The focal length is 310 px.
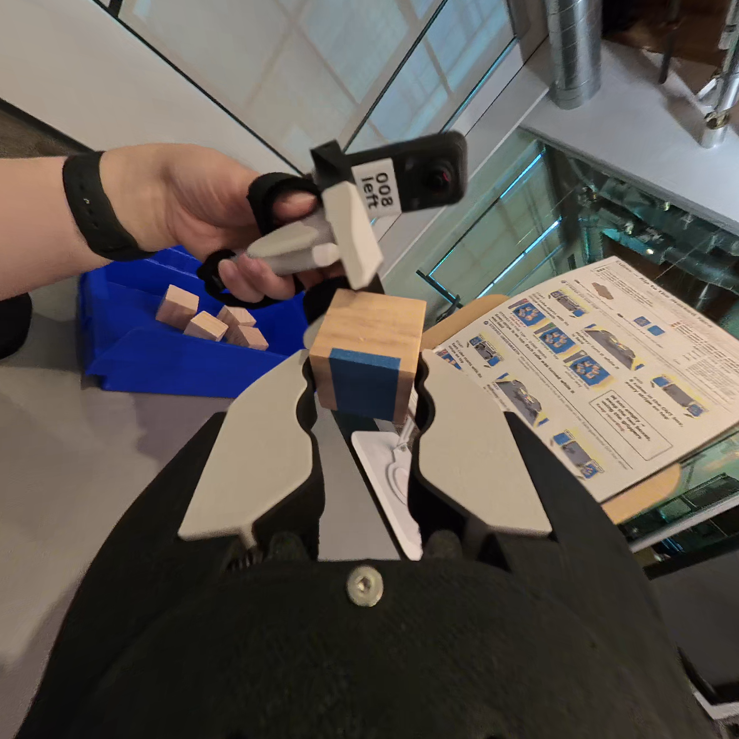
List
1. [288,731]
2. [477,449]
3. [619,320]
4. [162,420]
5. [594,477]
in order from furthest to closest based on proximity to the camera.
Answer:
[619,320] > [594,477] > [162,420] > [477,449] > [288,731]

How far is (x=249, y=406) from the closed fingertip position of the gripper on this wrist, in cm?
6.4

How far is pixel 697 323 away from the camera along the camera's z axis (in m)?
0.44

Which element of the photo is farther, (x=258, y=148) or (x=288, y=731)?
(x=258, y=148)

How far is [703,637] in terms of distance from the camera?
1.961ft

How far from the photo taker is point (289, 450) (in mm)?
80

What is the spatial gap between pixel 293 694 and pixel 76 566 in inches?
10.93

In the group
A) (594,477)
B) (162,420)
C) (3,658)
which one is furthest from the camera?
(594,477)

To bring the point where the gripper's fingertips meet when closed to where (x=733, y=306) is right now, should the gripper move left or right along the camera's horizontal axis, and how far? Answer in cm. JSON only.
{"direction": "right", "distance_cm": 400.1}

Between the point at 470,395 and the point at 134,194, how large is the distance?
0.24 metres

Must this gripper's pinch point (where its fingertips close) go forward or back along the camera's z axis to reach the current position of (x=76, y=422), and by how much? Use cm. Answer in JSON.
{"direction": "forward", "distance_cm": 12.8}

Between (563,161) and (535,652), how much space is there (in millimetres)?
4966

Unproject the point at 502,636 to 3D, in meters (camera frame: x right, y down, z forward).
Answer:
(0.019, 0.038, 0.045)

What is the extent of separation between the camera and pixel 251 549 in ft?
0.21

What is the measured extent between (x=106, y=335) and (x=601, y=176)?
4328 mm

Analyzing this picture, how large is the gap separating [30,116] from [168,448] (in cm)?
279.6

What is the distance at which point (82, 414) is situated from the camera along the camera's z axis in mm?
282

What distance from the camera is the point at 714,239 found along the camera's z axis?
265.2cm

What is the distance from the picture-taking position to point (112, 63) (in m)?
1.79

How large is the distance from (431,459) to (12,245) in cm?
27.9

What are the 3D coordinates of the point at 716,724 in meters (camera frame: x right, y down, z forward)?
(1.671, 1.710, 1.494)

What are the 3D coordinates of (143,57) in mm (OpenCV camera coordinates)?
(-1332, -1837, 1826)

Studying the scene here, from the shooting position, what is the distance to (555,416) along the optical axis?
39.8 cm

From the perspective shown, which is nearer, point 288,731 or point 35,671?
point 288,731

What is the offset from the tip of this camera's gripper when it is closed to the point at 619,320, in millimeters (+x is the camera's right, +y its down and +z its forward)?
(363, -65, 302)

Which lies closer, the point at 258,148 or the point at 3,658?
the point at 3,658

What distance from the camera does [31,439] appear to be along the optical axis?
0.805 feet
